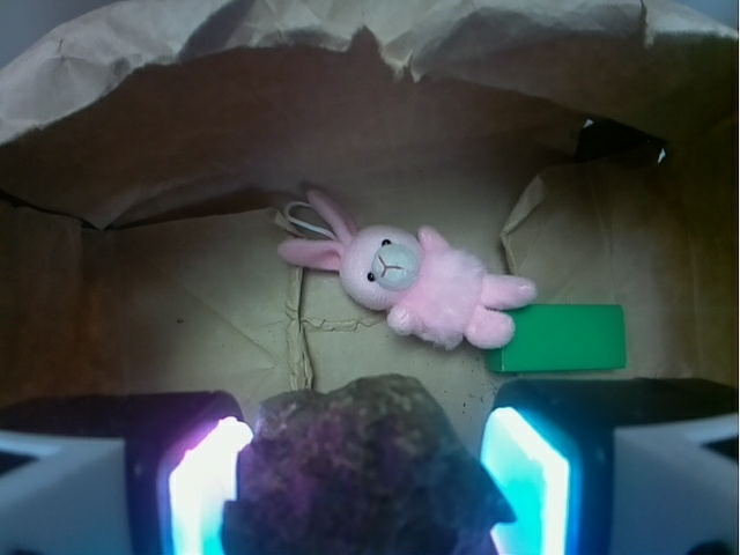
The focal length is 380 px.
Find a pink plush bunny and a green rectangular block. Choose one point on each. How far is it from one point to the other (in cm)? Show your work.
Pink plush bunny: pixel (437, 291), depth: about 16.5 cm
Green rectangular block: pixel (559, 338), depth: about 17.5 cm
Difference across the image: about 6.4 cm
Depth difference = 17.5 - 16.5 = 1.0 cm
Straight-line distance = sqrt(difference across the image^2 + depth difference^2) = sqrt(6.4^2 + 1.0^2) = 6.5 cm
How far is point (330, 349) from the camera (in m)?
0.191
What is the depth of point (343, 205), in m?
0.199
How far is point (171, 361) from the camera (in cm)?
18.6
